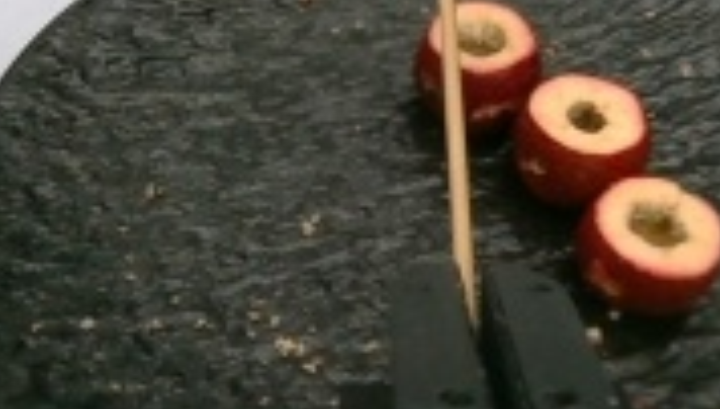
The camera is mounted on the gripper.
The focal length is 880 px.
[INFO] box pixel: No box in view.
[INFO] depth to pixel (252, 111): 21 cm.
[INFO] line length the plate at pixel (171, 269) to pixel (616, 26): 13 cm.
